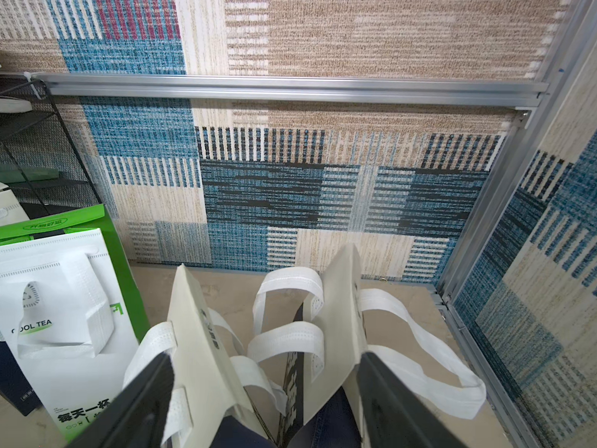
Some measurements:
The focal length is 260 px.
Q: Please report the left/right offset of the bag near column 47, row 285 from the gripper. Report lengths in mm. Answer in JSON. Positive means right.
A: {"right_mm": -237}
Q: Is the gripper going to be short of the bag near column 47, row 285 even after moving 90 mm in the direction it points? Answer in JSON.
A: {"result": true}
